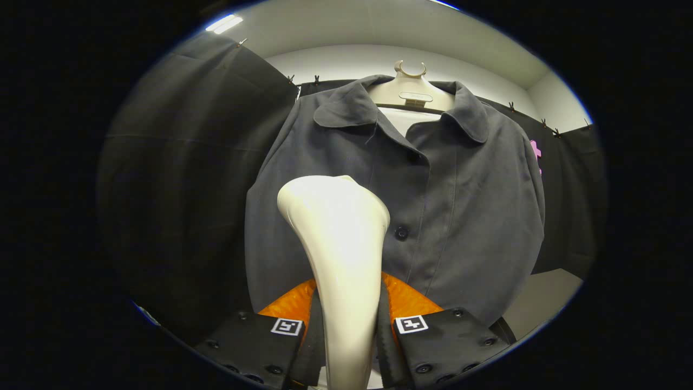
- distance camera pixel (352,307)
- approximately 8.7 cm
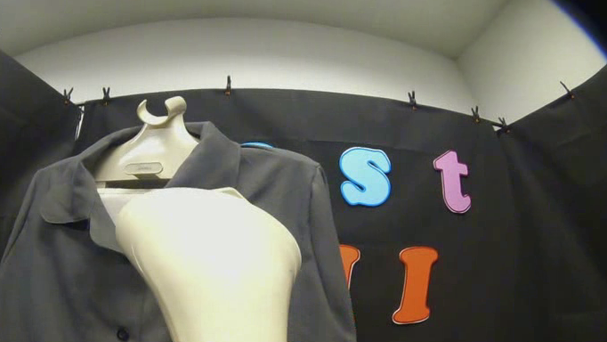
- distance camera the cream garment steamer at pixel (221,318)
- approximately 9.0 cm
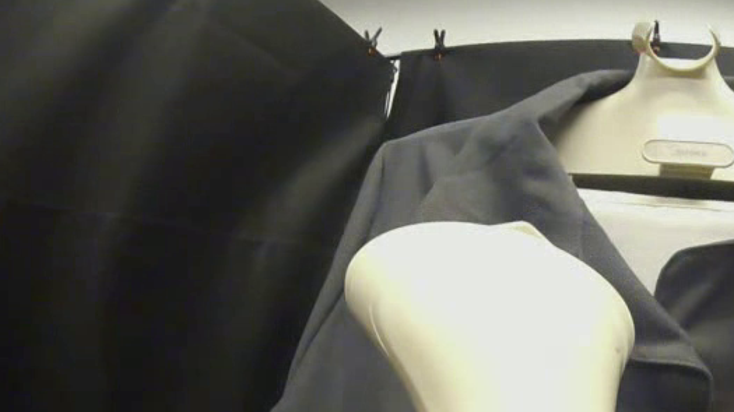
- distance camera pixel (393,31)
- approximately 169.2 cm
